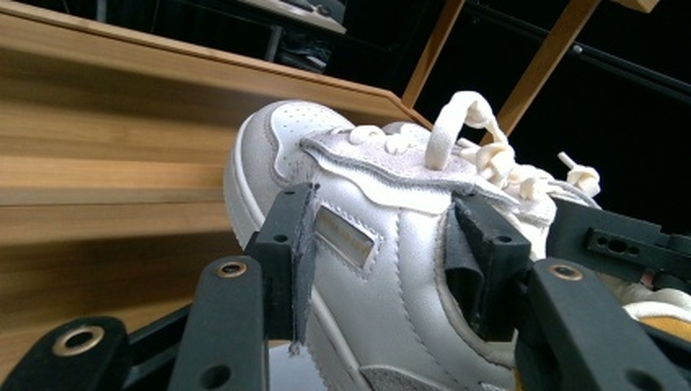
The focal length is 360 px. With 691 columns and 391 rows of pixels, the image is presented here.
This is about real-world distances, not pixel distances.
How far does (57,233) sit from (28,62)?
182 millimetres

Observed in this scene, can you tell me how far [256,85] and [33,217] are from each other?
24.8 cm

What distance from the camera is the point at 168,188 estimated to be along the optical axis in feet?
0.552

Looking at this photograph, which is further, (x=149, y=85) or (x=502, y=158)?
(x=149, y=85)

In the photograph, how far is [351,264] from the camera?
3.68 inches

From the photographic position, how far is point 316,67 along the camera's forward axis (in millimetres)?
2038

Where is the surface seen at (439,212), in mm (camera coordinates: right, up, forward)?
(25, -4, 95)

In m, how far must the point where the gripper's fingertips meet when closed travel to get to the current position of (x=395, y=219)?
0.020

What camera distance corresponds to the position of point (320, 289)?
97 millimetres

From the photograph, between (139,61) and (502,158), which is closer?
(502,158)

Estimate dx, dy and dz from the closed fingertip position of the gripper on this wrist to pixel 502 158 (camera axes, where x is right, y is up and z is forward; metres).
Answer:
(0.052, 0.022, 0.026)

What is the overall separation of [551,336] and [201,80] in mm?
308

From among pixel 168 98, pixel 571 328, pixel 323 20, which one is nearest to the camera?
pixel 571 328

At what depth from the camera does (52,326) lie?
0.270m

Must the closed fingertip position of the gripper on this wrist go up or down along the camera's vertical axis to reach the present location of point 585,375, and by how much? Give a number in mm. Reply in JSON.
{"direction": "down", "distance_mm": 17}

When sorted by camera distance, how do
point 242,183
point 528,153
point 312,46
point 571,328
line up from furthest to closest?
1. point 312,46
2. point 528,153
3. point 242,183
4. point 571,328

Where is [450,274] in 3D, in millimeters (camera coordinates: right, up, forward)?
(25, -19, 85)

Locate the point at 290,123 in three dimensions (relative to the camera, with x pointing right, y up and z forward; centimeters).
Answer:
(-2.3, 3.1, 15.0)

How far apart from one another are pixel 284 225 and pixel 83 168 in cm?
12.9

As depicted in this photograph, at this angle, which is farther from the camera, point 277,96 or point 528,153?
point 528,153

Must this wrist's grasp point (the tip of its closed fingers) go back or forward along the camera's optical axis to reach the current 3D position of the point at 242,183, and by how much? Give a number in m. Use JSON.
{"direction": "forward", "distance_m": 0.022}

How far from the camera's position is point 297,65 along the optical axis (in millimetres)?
1968

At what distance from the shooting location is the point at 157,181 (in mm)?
168

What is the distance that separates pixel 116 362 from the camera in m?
0.053

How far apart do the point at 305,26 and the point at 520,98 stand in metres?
1.242

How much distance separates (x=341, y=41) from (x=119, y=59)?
1.306 meters

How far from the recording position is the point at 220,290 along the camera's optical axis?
63 mm
